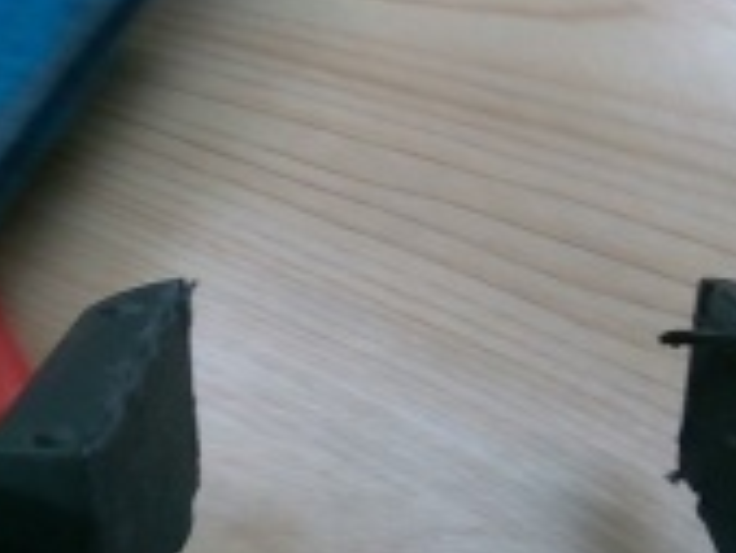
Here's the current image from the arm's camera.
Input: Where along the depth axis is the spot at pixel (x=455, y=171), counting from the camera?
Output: 15.0 cm
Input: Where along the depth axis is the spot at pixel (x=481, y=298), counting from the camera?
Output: 13.9 cm
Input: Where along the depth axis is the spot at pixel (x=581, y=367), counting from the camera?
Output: 13.3 cm
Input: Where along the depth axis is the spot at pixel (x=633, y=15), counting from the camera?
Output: 16.5 cm
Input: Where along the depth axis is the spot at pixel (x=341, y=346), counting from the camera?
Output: 13.6 cm
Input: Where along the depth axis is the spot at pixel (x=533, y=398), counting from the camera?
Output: 13.1 cm
